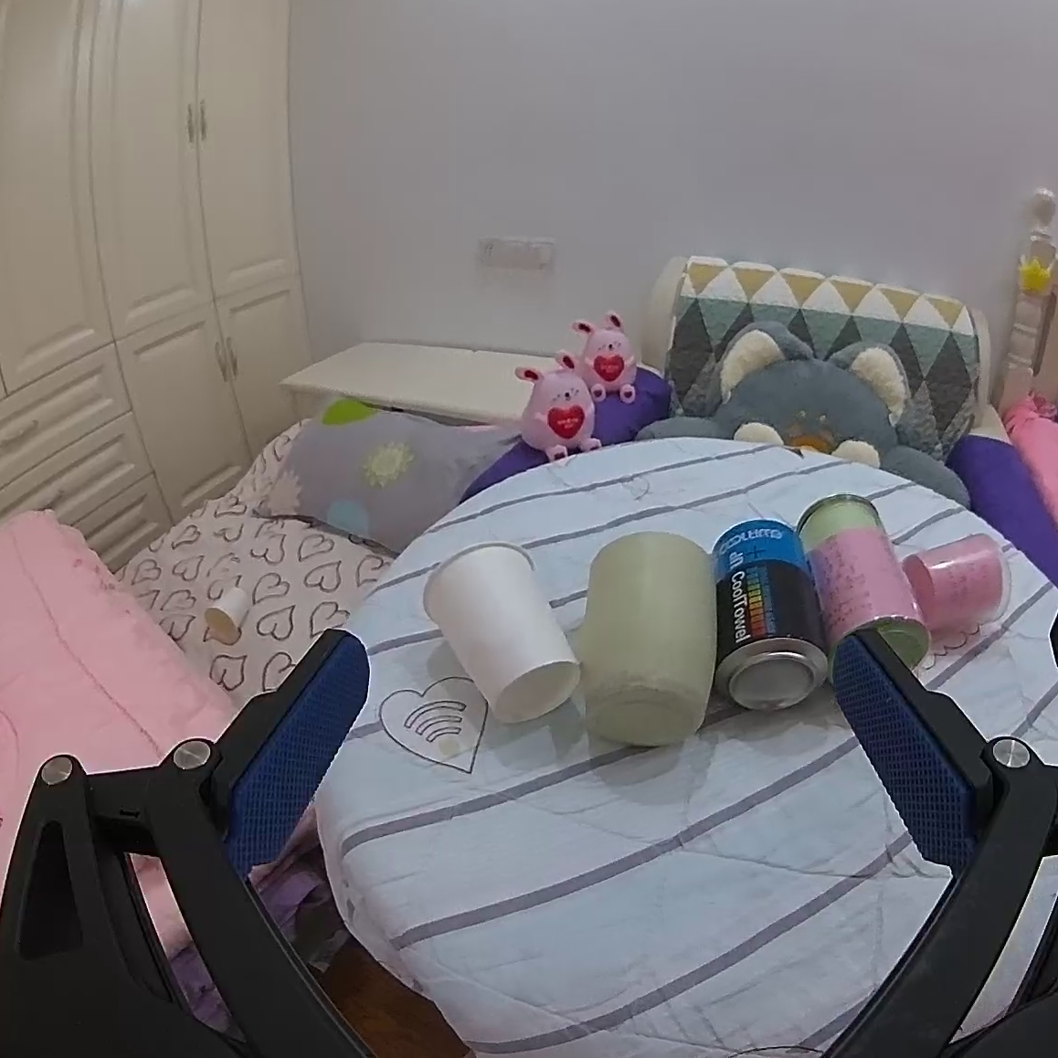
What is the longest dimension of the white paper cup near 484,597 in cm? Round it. 10 cm
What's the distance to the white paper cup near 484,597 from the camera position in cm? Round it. 30 cm
